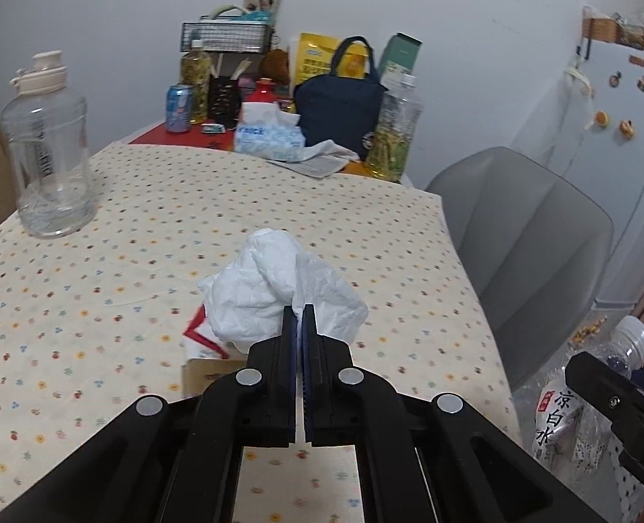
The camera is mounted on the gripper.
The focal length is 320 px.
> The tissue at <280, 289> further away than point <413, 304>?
No.
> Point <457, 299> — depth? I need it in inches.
15.1 in.
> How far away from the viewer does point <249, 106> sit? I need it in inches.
22.0 in.
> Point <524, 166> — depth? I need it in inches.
24.4 in.
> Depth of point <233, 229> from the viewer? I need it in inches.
15.6 in.
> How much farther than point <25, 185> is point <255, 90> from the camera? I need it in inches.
15.7 in.
